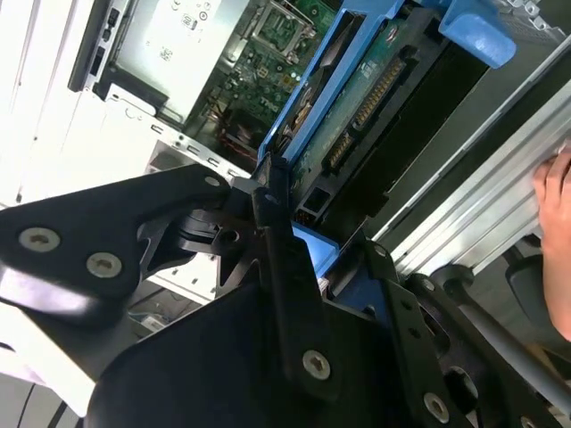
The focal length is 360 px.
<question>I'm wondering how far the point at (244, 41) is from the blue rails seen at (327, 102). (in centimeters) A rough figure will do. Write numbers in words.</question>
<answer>thirty-three centimetres</answer>
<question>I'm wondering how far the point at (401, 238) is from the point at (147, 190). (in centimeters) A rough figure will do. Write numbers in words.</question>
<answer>thirty-four centimetres</answer>
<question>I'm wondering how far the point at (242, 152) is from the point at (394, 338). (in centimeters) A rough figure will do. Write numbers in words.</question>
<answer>twenty-nine centimetres</answer>
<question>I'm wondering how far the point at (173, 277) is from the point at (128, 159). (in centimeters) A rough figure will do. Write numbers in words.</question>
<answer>twenty-four centimetres</answer>
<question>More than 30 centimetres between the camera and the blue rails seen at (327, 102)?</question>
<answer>no</answer>
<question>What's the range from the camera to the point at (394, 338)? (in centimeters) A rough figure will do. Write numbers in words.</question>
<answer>eight centimetres</answer>
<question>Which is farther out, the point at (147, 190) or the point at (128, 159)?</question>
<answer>the point at (128, 159)</answer>
